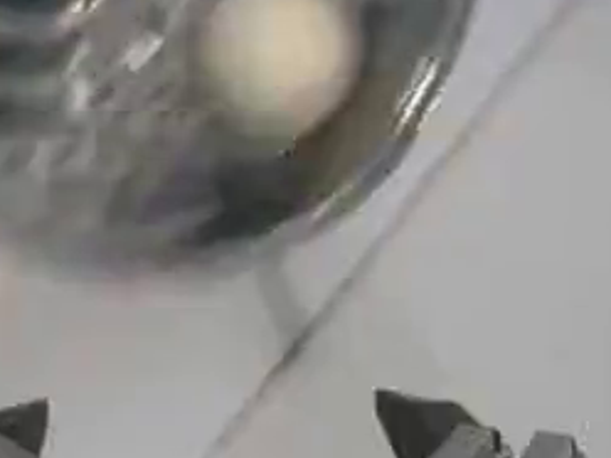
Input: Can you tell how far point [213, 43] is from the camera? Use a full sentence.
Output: Measured from the camera, point [213, 43] is 14.4 inches away.
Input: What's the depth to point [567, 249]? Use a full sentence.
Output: Looking through the camera, point [567, 249] is about 23.6 inches away.
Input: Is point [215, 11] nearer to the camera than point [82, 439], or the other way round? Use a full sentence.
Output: Of the two, point [82, 439] and point [215, 11], the one nearest the camera is point [215, 11].
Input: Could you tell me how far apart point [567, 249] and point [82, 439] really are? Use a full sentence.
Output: As the crow flies, point [567, 249] to point [82, 439] is 14.2 inches.
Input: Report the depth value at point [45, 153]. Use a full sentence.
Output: Along the camera's viewing axis, point [45, 153] is 13.1 inches out.
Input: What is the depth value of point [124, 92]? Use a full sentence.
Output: The distance from the camera to point [124, 92] comes out to 14.0 inches.
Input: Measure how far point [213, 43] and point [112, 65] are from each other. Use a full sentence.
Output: Taking depth into account, point [213, 43] and point [112, 65] are 1.9 inches apart.
